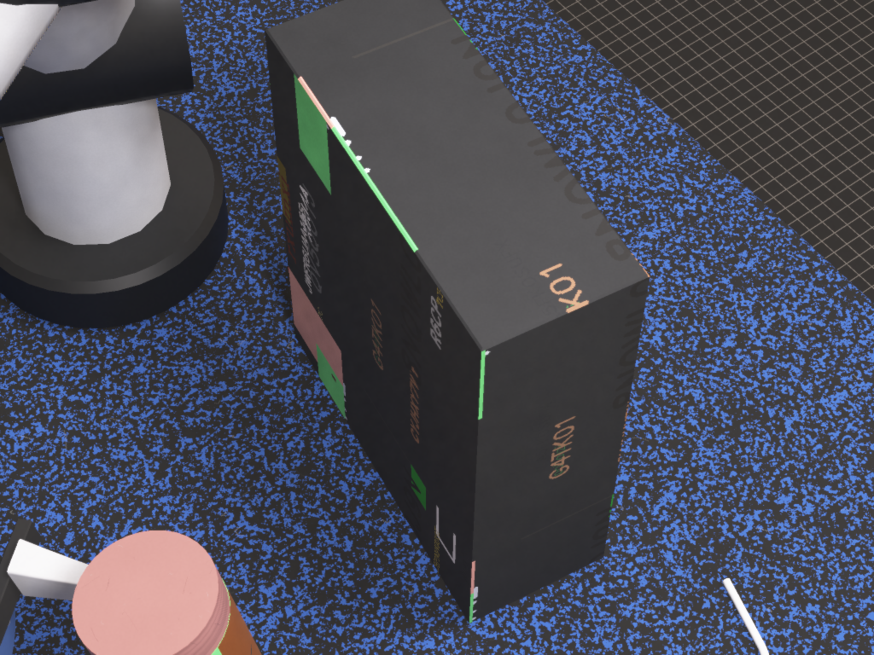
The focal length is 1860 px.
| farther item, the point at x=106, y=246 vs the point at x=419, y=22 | The point at x=106, y=246. |
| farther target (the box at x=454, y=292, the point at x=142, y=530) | The point at x=142, y=530. |
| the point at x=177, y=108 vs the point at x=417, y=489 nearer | The point at x=417, y=489. |
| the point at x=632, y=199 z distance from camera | 914 millimeters. |
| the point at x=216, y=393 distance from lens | 847 millimeters. |
